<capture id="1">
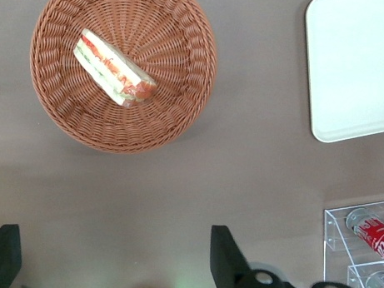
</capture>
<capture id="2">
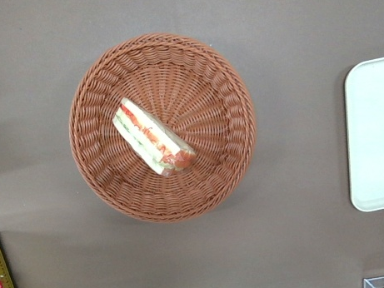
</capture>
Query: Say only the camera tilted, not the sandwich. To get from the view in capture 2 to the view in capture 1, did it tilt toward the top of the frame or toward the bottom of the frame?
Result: Toward the bottom of the frame
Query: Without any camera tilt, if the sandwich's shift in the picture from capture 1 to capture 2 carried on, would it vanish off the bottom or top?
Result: Bottom
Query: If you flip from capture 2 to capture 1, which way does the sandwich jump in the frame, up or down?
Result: Up
